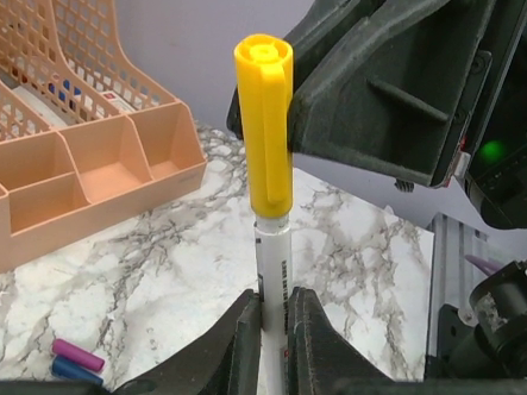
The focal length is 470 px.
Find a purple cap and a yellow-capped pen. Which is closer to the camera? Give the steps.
Purple cap: at (64, 349), depth ≈ 37.0 cm
Yellow-capped pen: at (263, 56), depth ≈ 9.7 cm
Comparison: 9.7 < 37.0
Closer to the camera: yellow-capped pen
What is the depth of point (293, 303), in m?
0.13
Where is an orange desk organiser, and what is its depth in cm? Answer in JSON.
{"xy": [1, 199], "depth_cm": 36.1}
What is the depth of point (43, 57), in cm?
54.4
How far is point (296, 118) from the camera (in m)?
0.10
